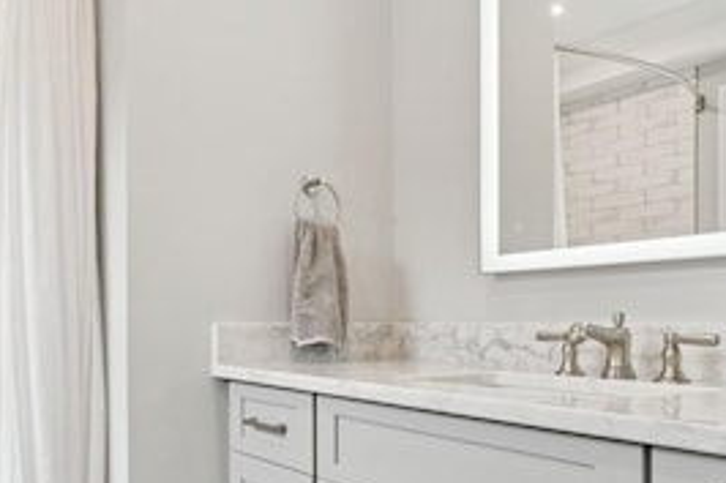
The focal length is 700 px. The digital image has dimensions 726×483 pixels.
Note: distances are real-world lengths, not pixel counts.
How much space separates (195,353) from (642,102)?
1163 mm

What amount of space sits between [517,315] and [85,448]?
3.75 feet

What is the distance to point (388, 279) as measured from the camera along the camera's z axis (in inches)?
84.8

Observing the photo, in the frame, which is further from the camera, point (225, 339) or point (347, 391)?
point (225, 339)

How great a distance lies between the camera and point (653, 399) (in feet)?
3.72

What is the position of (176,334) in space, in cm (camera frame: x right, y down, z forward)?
(-48, 24, 169)

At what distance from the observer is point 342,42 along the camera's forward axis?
2114 mm

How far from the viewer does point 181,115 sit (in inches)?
68.8

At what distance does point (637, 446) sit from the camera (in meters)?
0.91

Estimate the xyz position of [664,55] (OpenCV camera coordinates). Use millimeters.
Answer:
(601, -372, 1639)

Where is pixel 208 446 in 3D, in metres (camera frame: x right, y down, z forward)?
(-0.40, 0.53, 1.72)

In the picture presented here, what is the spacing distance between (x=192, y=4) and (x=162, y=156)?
16.0 inches

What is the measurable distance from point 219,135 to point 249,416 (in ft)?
2.37

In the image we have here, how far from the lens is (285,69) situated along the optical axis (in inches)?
77.4

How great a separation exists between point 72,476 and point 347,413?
31.2 inches

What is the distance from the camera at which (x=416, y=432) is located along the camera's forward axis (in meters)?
1.20

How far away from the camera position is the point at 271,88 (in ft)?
6.33

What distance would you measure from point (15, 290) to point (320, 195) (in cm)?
87

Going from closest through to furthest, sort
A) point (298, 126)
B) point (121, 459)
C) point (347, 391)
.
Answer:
point (347, 391) < point (121, 459) < point (298, 126)

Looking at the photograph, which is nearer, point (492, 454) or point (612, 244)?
point (492, 454)

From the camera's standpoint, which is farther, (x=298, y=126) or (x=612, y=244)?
(x=298, y=126)

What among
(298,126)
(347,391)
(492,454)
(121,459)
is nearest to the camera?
(492,454)

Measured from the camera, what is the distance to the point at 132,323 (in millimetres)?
1623
